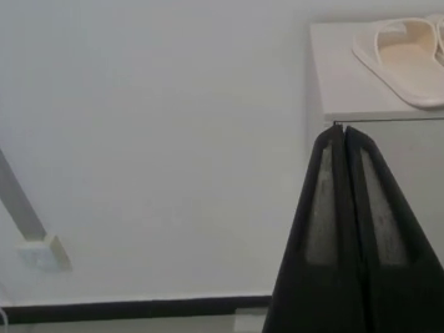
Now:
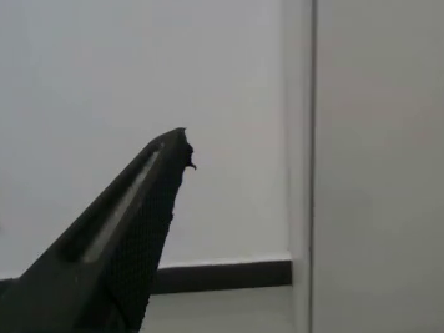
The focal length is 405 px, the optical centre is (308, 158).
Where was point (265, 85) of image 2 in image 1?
[288, 172]
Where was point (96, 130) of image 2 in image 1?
[149, 203]
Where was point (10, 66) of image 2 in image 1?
[81, 160]
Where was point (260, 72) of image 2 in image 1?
[284, 163]
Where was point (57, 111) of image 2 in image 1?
[118, 190]
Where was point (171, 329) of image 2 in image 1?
out of view
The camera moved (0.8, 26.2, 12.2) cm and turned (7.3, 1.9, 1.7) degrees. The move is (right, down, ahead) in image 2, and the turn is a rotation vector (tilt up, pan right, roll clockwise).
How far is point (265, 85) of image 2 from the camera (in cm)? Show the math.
Same point in image 1: (288, 172)
Lens distortion: small
With the camera's turn undone = (288, 172) rotated by (-7.3, -1.9, -1.7) degrees = (275, 225)
Disparity in y = 225 - 85 = 140 px
Pixels from centre = 225 - 158 = 67 px
Depth = (focal length * move down - pixels from centre * move ahead) / disparity = (405 * 26.2 - 67 * 12.2) / 140 = (10611 - 817.4) / 140 = 9793.6 / 140 = 70.0 cm
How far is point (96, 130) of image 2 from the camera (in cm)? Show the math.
Same point in image 1: (149, 203)
Lens distortion: small
With the camera's turn undone = (149, 203) rotated by (-7.3, -1.9, -1.7) degrees = (132, 262)
Disparity in y = 262 - 130 = 132 px
Pixels from centre = 262 - 158 = 104 px
Depth = (focal length * move down - pixels from centre * move ahead) / disparity = (405 * 26.2 - 104 * 12.2) / 132 = (10611 - 1268.8) / 132 = 9342.2 / 132 = 70.8 cm
